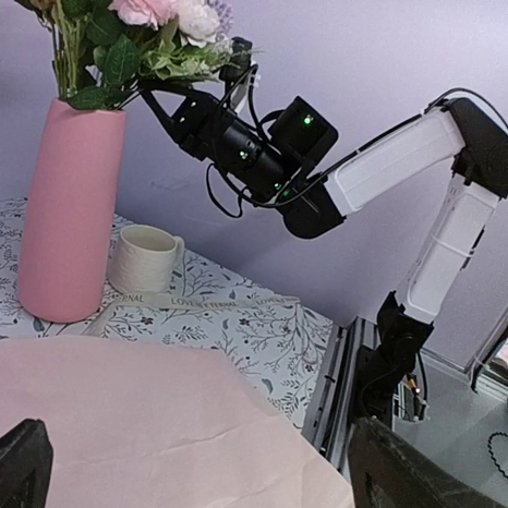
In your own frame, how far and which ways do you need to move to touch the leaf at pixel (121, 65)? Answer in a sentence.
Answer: Move the gripper 2.9 inches left, 4.5 inches up and 11.6 inches forward.
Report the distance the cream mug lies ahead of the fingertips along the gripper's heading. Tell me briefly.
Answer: 16.4 inches more.
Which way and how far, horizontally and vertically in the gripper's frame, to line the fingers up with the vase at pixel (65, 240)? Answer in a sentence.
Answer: The in-plane displacement from the gripper axis to the vase at pixel (65, 240) amounts to 6.0 inches left and 2.7 inches down.
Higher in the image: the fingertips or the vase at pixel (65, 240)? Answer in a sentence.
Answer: In the image, the vase at pixel (65, 240) appears higher than the fingertips.
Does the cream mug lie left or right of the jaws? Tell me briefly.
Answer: Easy: left.
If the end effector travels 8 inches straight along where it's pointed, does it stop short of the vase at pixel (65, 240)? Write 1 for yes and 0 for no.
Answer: 1
